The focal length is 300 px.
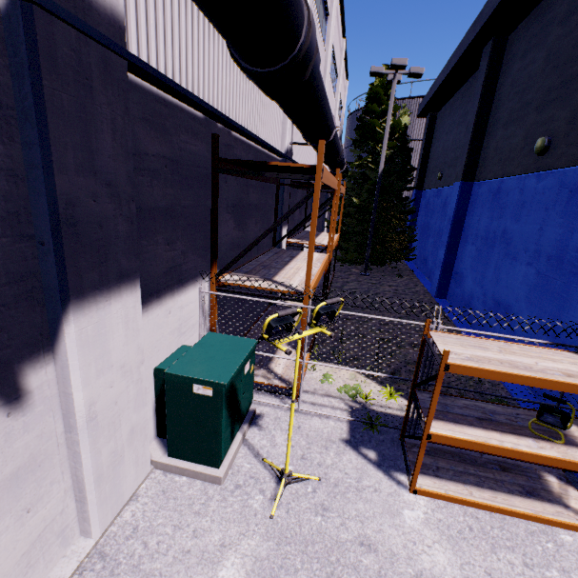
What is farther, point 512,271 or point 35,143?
point 512,271

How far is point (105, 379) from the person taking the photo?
3.26m

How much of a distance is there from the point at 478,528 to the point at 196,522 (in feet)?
11.8

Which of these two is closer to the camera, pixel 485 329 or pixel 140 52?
pixel 140 52

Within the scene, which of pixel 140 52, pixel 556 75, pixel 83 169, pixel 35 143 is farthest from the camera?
pixel 556 75

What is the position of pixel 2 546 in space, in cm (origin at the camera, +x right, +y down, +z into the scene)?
(-243, 218, 267)

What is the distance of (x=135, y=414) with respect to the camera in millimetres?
3860

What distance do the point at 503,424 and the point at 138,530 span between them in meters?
4.98

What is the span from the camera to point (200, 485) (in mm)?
4279

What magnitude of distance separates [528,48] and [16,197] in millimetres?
13485

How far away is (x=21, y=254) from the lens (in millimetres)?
2456

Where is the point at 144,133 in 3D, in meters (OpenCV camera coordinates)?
(-1.69, -1.82, 3.59)

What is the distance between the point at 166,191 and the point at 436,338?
435 centimetres

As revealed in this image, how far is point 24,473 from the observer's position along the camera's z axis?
2.76 metres

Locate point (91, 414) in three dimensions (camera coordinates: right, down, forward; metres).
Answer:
(-1.99, 1.27, 3.15)

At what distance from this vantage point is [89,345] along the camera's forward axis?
9.78 feet

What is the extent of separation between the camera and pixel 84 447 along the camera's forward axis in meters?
3.15

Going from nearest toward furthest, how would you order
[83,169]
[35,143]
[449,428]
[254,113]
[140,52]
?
[35,143]
[83,169]
[140,52]
[449,428]
[254,113]

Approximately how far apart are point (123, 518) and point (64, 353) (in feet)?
7.90

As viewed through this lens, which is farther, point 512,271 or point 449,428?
point 512,271

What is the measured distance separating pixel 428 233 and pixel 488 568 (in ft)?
57.0

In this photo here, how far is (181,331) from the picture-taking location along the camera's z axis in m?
5.10

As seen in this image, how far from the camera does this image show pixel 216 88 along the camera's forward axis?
5.08 meters
